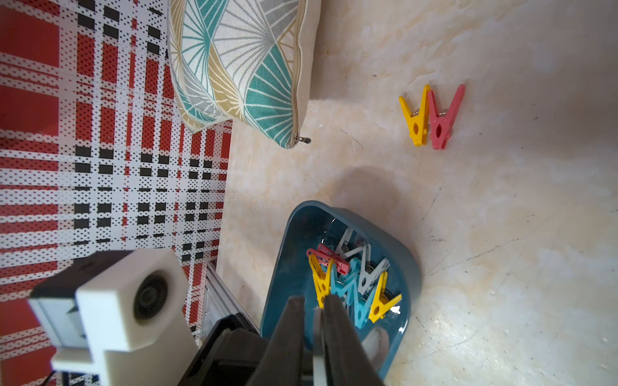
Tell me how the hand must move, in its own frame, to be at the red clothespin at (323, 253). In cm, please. In the end effector's own frame, reaching the red clothespin at (323, 253) takes a move of 1.0 cm right, 9.9 cm down and 14.8 cm forward.
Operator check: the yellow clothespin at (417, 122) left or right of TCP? It's right for the yellow clothespin at (417, 122).
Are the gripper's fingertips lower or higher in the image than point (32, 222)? In the image, the gripper's fingertips appear lower than point (32, 222).
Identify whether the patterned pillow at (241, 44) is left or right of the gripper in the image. I'm going with left.
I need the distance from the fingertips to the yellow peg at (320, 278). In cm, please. 18.1 cm, roughly.
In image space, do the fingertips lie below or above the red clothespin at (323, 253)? In the 2D image, the fingertips are below the red clothespin at (323, 253).
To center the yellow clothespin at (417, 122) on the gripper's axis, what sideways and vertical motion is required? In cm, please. It's 10.1 cm right and 4.8 cm up in the gripper's frame.
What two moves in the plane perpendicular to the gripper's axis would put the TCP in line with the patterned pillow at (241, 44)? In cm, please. In gripper coordinates, pointing the fingers straight at the patterned pillow at (241, 44) calls for a shift of 7.7 cm left and 11.3 cm up.
